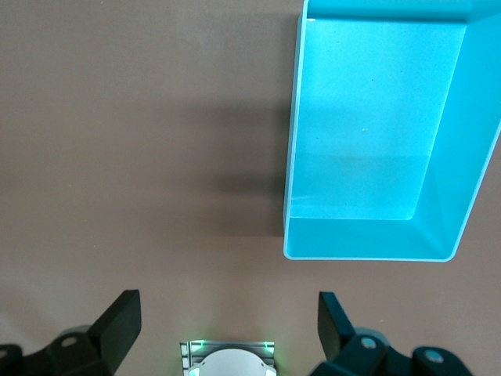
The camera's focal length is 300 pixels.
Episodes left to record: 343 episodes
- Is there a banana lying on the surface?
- No, there is no banana on the surface.
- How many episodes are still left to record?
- There are 343 episodes left to record.
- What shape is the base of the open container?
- It is roughly rectangular.
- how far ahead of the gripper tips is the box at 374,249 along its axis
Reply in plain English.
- Still 26.5 centimetres.
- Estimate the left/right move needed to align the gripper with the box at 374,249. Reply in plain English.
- Maybe 19.0 centimetres to the right.
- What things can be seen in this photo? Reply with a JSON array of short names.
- ["blue open bin", "black gripper fingers", "white rounded device part", "brownish-grey surface"]
